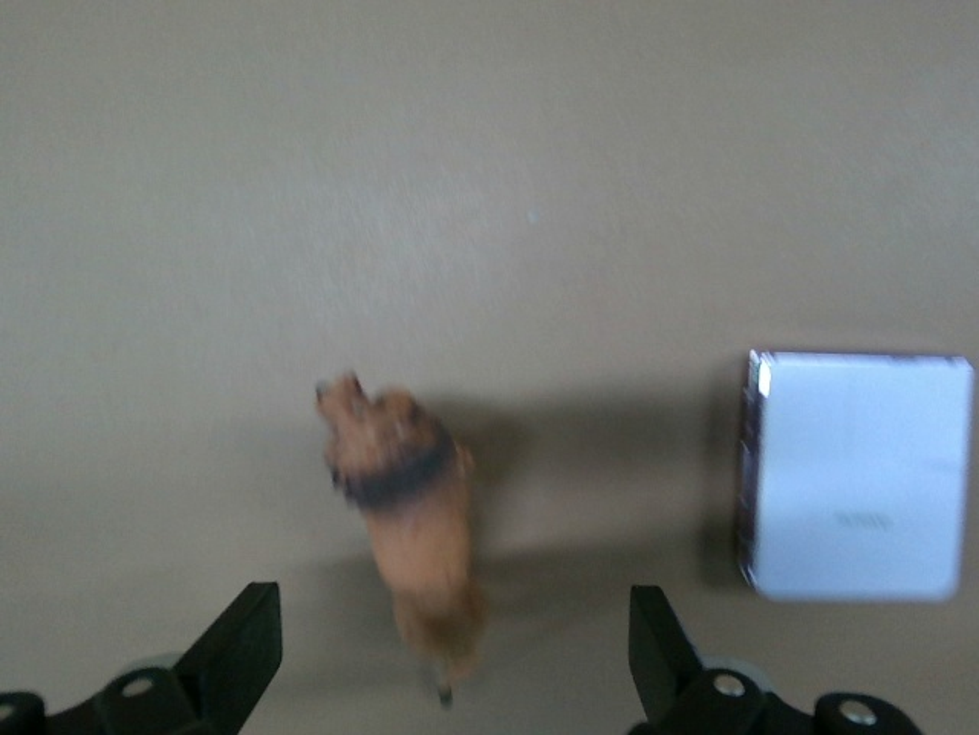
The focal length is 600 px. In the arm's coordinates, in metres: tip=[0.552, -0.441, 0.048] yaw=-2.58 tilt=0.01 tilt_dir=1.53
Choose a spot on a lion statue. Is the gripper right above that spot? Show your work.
Lion statue: pixel (406, 529)
Going straight down, the gripper lands at: (460, 575)
Gap right in the image: about -0.014 m
Gap up in the image: about 0.018 m
Image right, in the arm's axes = (cos(yaw), sin(yaw)) = (cos(-2.58), sin(-2.58)) = (-0.846, -0.533)
Image up, in the arm's axes = (-sin(yaw), cos(yaw)) = (0.533, -0.846)
Move = gap right * image right + gap up * image up = -0.014 * (-0.846, -0.533) + 0.018 * (0.533, -0.846) = (0.021, -0.008) m
Target = tip + move = (0.552, -0.441) + (0.021, -0.008) = (0.573, -0.449) m
Distance to move = sqrt(0.021^2 + (-0.008)^2) = 0.022 m
Lined up (within 0.02 m)? 0.022 >= 0.02, so no
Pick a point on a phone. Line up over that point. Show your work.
Phone: pixel (863, 473)
Going straight down, the gripper lands at: (460, 575)
Gap right in the image: about 0.141 m
Gap up in the image: about 0.020 m
Image right, in the arm's axes = (cos(yaw), sin(yaw)) = (cos(-2.58), sin(-2.58)) = (-0.846, -0.533)
Image up, in the arm's axes = (-sin(yaw), cos(yaw)) = (0.533, -0.846)
Move = gap right * image right + gap up * image up = 0.141 * (-0.846, -0.533) + 0.020 * (0.533, -0.846) = (-0.109, -0.092) m
Target = tip + move = (0.552, -0.441) + (-0.109, -0.092) = (0.443, -0.533) m
Distance to move = sqrt((-0.109)^2 + (-0.092)^2) = 0.143 m
Lined up before moving (within 0.02 m)? 0.143 >= 0.02, so no
